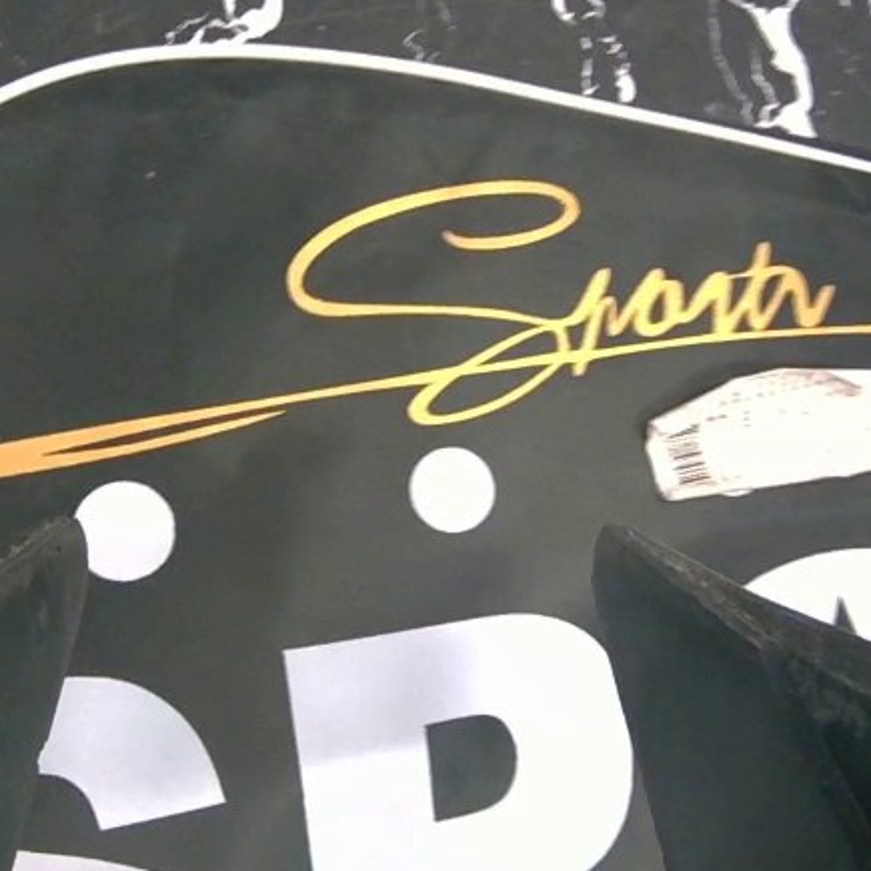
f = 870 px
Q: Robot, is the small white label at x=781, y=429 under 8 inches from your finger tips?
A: Yes.
